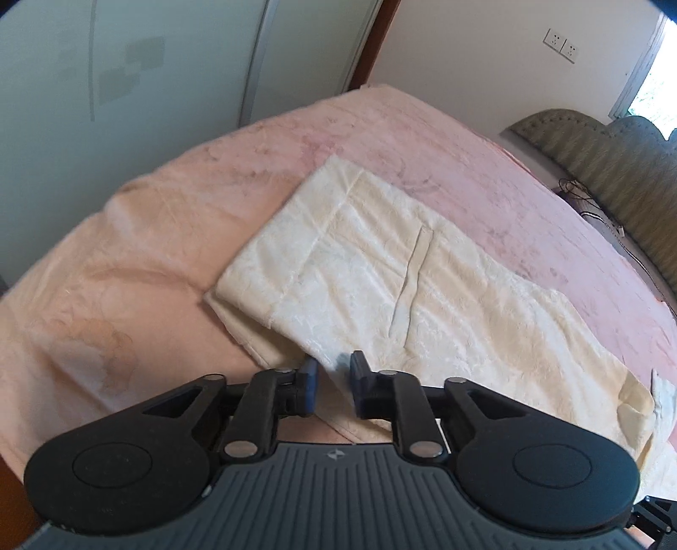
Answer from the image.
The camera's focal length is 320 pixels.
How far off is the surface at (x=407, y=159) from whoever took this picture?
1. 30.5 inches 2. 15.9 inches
2
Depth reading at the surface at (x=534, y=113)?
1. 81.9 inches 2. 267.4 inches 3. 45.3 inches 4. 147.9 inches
3
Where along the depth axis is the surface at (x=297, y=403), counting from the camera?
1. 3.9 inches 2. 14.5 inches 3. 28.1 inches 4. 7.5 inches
1
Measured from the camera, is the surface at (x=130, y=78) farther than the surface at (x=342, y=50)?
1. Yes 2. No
2
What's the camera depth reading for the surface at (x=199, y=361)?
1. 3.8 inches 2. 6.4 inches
2
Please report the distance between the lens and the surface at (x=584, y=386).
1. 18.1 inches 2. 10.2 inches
2
